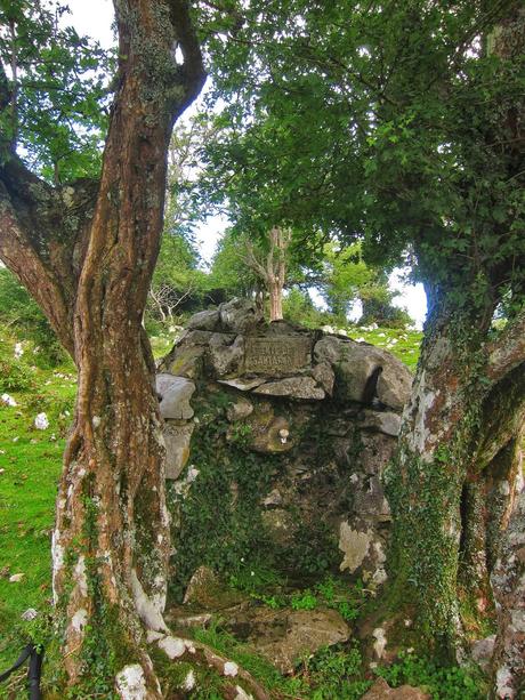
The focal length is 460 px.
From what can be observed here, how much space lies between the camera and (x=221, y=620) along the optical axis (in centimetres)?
591

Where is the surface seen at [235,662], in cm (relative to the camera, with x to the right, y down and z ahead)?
(-27, 319, 470)

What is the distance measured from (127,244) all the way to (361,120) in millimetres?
2897

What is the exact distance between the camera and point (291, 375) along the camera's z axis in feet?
25.2

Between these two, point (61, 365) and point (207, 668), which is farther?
point (61, 365)

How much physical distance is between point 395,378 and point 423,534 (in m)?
2.77

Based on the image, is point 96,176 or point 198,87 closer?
point 198,87

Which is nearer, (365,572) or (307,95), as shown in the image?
(307,95)

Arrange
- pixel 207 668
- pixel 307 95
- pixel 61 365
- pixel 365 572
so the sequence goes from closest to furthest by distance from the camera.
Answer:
pixel 207 668
pixel 307 95
pixel 365 572
pixel 61 365

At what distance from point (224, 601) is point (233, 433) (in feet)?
7.70

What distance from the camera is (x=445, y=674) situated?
4.88 metres

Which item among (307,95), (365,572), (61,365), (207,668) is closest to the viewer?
(207,668)

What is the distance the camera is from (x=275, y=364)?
7781 millimetres

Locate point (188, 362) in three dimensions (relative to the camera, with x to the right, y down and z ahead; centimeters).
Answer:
(-122, 21, 766)

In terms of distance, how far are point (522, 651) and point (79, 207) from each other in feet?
20.2

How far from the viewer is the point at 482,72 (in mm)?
4707

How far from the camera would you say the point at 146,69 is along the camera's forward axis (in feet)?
15.9

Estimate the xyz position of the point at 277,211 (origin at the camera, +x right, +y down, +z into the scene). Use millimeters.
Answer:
(231, -2074, 6910)

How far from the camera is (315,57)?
510 centimetres

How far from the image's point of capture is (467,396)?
5.45 metres

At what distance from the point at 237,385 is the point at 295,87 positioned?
4.26 metres

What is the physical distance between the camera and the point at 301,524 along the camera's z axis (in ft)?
24.2

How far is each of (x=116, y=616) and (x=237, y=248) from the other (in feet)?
57.4
